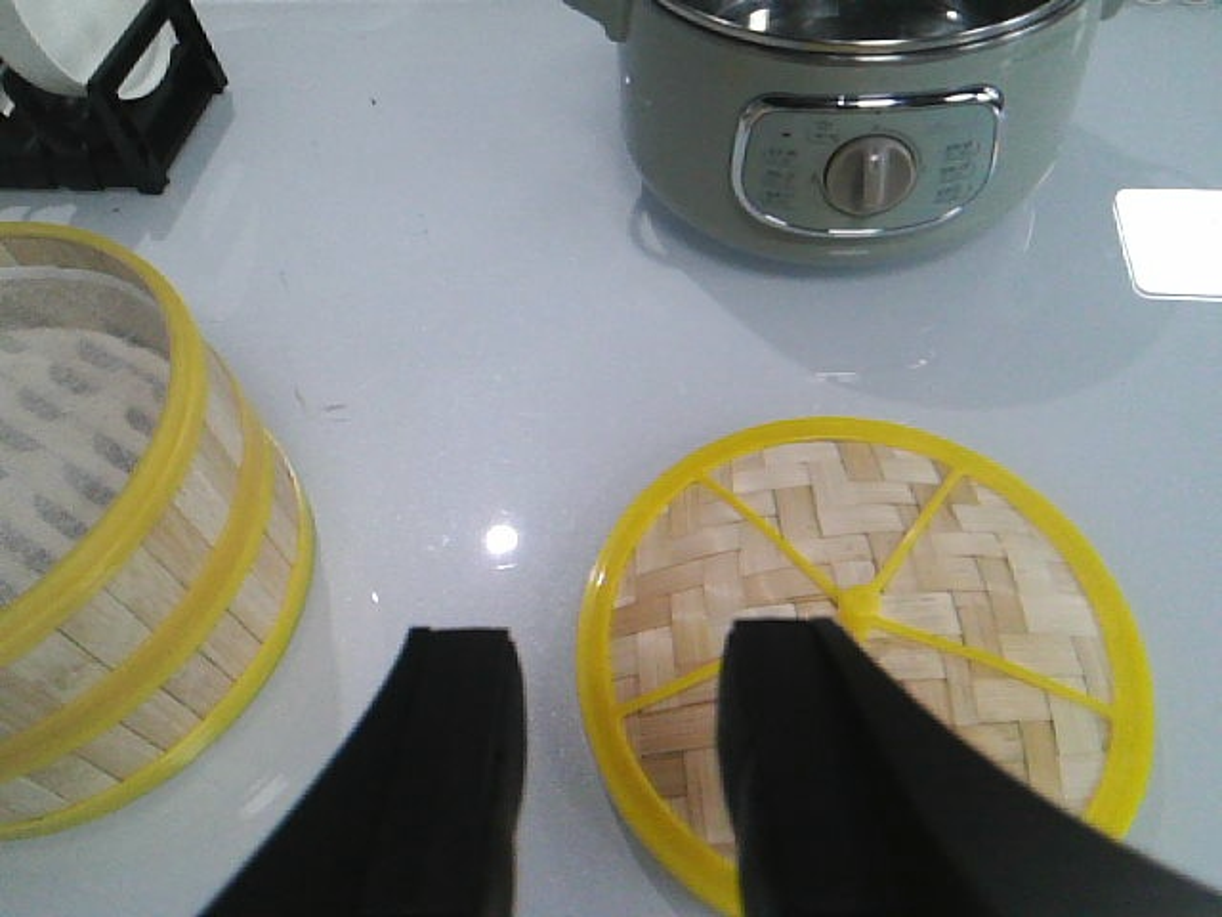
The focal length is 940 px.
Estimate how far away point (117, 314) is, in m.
0.403
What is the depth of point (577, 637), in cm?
38.8
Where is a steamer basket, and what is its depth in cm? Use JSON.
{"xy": [159, 533], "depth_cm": 32.3}
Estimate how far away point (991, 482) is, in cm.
40.9
